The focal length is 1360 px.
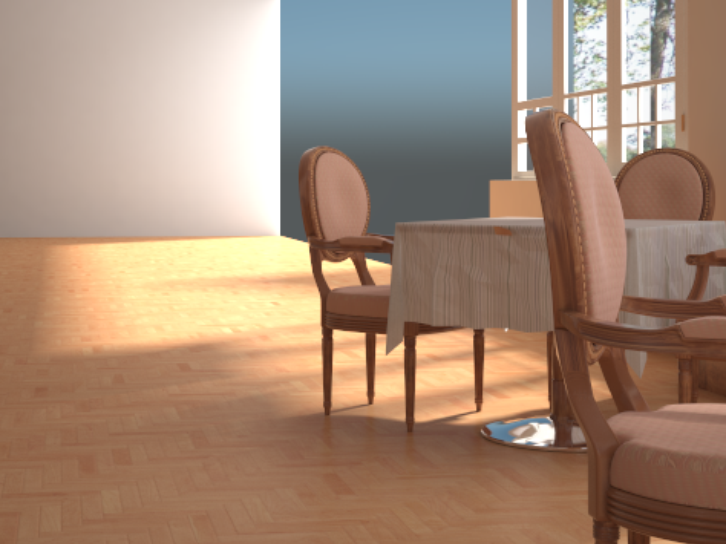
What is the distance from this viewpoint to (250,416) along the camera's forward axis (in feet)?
15.4

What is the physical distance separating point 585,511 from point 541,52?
545 centimetres

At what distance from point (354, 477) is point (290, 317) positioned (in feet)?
13.8

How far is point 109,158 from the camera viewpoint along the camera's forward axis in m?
18.5

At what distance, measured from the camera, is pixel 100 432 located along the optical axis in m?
4.36

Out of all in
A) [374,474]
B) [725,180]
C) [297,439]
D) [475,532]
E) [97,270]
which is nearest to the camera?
[475,532]

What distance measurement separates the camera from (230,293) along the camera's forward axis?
9.59 metres

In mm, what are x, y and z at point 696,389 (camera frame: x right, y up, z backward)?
(1195, -419, -5023)

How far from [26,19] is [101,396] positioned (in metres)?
14.1

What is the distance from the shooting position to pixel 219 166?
18868 millimetres

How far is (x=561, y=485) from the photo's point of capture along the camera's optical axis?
12.2 feet

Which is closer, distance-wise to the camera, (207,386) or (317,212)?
(317,212)

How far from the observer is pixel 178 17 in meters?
18.6

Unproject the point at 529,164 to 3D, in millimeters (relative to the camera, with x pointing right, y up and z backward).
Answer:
(1062, 691, -8761)

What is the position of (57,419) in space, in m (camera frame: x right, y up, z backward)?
(-1.04, -0.50, -4.60)

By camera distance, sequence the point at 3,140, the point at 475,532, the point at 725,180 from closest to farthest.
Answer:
the point at 475,532 → the point at 725,180 → the point at 3,140

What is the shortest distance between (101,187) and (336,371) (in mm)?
13300

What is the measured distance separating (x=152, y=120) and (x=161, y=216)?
1346mm

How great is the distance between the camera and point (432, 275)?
415cm

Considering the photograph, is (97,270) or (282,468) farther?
(97,270)

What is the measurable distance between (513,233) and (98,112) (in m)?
15.1

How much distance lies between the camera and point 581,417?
2085 millimetres

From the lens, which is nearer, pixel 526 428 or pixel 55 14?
pixel 526 428
